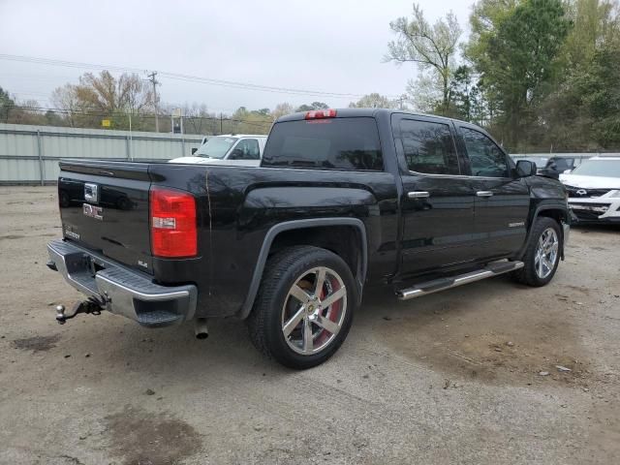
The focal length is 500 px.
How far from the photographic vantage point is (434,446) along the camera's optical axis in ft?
9.11

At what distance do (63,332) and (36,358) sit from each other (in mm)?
522

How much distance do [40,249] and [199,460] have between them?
6.03 m

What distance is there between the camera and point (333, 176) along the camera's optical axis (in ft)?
11.9

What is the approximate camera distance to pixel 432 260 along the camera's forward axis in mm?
4496

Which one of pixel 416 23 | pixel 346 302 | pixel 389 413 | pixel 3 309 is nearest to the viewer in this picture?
pixel 389 413

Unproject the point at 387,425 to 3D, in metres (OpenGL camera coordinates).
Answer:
(0.45, -1.14, -2.96)

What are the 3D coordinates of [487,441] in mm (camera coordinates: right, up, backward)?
(999, -1173, -2822)

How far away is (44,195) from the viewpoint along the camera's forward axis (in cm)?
1642

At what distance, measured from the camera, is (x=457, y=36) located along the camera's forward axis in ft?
150

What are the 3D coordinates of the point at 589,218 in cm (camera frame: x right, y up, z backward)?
(582, 29, -1046)

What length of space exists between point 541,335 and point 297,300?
2364 mm

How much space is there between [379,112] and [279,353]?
216 centimetres

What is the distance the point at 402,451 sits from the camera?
2.71 meters

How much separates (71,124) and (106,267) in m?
36.6

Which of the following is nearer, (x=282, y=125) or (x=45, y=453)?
(x=45, y=453)

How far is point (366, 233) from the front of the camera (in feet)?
12.6

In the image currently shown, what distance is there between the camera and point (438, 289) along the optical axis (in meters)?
4.42

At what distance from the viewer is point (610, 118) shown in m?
32.9

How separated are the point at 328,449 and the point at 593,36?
162ft

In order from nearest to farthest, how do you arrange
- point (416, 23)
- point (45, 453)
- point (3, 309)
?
point (45, 453) < point (3, 309) < point (416, 23)

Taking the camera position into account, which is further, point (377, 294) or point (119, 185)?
point (377, 294)

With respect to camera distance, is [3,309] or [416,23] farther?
[416,23]
